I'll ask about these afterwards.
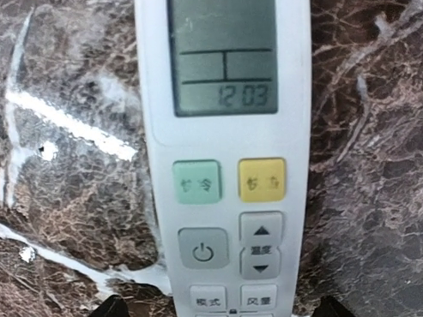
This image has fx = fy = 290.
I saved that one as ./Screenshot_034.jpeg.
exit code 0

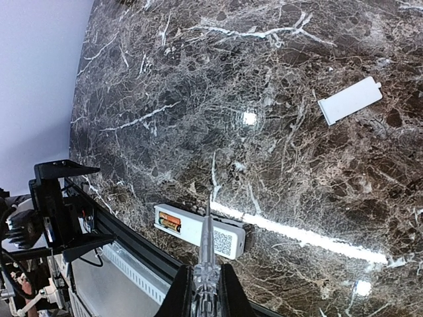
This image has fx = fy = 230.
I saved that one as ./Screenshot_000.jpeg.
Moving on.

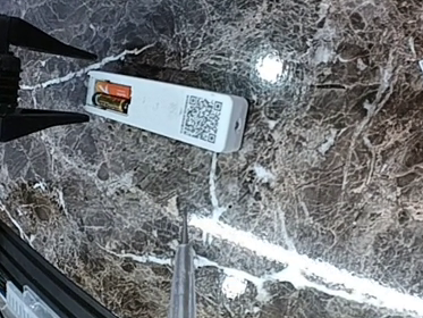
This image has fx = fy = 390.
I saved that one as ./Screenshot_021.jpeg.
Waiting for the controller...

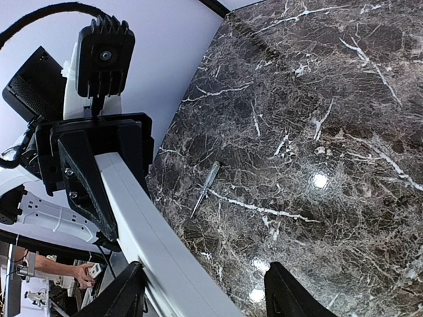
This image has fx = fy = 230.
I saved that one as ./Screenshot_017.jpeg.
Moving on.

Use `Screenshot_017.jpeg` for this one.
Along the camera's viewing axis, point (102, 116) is 6.7 inches out.
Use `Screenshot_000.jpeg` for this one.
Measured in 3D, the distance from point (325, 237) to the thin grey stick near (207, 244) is 6.0 inches.
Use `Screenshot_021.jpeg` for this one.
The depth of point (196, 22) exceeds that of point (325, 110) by 2.0 inches.
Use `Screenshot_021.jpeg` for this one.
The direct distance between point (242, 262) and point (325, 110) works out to 4.4 inches.
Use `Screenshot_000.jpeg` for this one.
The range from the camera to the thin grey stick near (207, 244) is 4.3 inches.
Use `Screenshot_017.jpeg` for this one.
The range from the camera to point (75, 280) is 41.0 inches.
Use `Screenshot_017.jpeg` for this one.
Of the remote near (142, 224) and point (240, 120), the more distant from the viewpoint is point (240, 120).
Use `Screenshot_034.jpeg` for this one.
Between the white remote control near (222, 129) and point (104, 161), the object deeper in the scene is point (104, 161).
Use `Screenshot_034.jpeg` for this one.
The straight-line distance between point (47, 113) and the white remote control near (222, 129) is 2.3 inches.
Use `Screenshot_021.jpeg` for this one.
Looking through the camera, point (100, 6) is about 13.0 inches away.
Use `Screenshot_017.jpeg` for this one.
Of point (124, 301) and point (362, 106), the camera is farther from point (362, 106).
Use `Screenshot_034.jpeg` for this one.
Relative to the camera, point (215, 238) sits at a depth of 2.7 inches.
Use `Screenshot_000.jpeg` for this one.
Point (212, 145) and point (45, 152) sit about 26.0 inches from each other.
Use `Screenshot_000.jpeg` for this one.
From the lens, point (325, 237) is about 7.7 inches away.
